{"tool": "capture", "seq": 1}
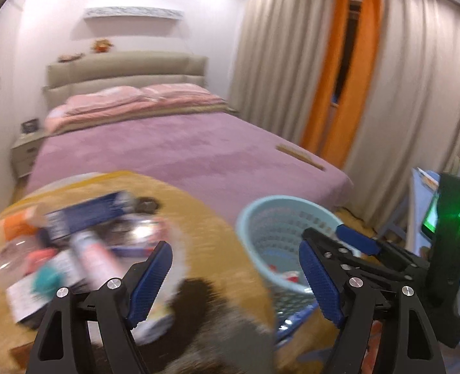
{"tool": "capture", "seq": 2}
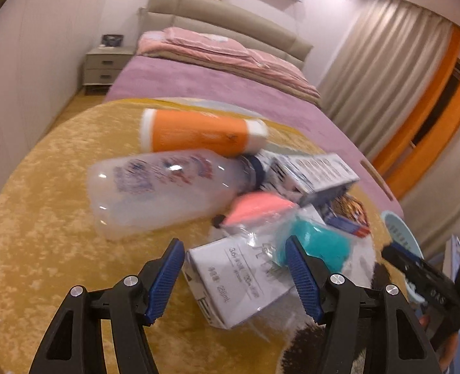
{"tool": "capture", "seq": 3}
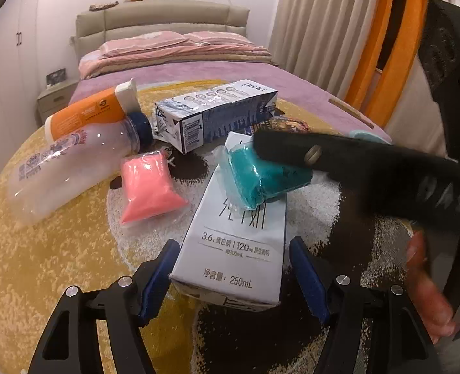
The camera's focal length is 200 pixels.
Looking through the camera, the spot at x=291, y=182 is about 11.5 cm away.
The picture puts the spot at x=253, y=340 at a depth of 9.5 cm.
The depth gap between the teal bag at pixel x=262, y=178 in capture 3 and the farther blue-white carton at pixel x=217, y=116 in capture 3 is 6.6 cm.
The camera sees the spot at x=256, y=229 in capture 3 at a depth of 10.9 cm.
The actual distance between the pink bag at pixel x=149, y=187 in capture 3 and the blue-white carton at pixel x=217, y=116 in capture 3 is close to 9.0 cm.
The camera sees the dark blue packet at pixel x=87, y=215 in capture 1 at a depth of 22.2 cm.
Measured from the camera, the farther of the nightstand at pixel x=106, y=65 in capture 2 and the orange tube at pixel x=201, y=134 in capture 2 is the nightstand.
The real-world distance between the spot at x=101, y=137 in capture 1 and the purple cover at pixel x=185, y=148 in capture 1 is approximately 59.4 cm.
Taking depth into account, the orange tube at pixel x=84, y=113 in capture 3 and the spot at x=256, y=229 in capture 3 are 18.6 cm apart.
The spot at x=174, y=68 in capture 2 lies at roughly 103.8 cm from the camera.
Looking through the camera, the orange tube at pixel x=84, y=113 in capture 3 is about 14.4 cm away.
